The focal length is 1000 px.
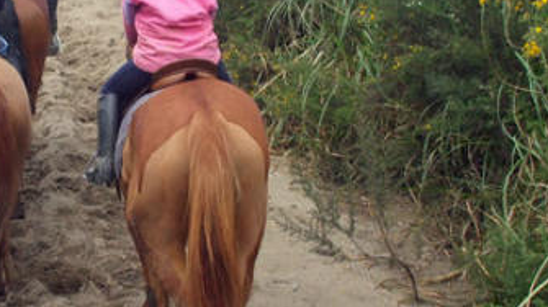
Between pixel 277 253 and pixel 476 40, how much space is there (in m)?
1.90

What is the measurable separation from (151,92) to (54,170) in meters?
2.79

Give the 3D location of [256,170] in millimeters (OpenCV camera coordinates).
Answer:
(-84, 78, 4574)

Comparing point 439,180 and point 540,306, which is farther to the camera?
point 439,180

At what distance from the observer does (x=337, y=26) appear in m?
8.31

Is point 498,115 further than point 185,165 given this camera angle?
Yes

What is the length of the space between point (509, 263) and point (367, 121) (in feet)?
6.93

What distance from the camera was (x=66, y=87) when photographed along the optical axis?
982 centimetres

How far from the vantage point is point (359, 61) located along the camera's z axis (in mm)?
7830

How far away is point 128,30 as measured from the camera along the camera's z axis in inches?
223

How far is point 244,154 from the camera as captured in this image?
4528 mm

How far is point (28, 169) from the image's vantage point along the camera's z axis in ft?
25.9

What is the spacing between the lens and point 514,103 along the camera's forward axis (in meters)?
6.18

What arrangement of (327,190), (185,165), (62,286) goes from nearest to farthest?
(185,165) < (62,286) < (327,190)

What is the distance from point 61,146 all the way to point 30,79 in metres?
0.83

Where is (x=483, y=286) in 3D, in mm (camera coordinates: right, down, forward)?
(1096, 709, 5536)

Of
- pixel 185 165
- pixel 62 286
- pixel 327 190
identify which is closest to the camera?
pixel 185 165

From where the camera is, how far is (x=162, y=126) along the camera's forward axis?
15.2 feet

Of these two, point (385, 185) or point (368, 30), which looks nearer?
point (385, 185)

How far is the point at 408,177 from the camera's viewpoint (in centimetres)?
699

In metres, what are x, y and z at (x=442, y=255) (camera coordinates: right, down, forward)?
(1.04, 0.64, 6.50)

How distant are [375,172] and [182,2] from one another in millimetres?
1727

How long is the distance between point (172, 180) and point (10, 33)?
3.30 m
